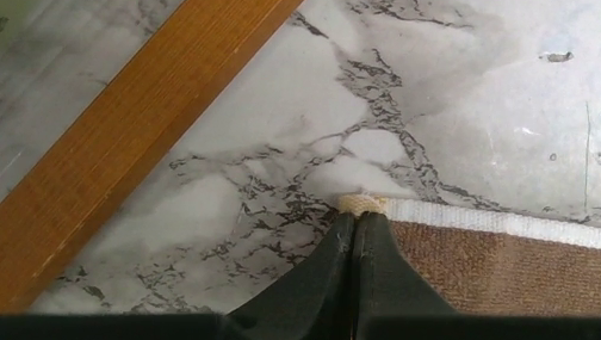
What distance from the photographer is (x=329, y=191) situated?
0.505 ft

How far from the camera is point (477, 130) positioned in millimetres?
150

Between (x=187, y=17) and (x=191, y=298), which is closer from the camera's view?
(x=187, y=17)

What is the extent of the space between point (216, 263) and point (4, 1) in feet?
0.273

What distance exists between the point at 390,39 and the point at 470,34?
2.4cm

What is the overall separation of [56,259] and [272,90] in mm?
70

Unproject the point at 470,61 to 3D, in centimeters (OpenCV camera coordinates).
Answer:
(5.1, -3.3, 14.9)

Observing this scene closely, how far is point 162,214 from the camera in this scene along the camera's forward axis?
0.157 m

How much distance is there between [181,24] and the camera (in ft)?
0.436

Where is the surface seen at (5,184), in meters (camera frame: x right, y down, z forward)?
(-0.081, 0.004, 0.158)

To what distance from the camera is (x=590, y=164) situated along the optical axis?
0.149 metres

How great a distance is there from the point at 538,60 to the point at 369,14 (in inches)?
2.11

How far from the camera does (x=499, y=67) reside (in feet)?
0.488

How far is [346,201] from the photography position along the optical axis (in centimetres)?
15.4

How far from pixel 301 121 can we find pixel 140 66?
1.78 inches

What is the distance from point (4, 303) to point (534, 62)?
157mm

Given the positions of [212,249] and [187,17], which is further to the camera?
[212,249]

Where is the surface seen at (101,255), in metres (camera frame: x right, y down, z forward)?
(-0.056, 0.025, 0.159)

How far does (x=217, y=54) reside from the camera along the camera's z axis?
0.436 ft

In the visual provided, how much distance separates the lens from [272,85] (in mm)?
153
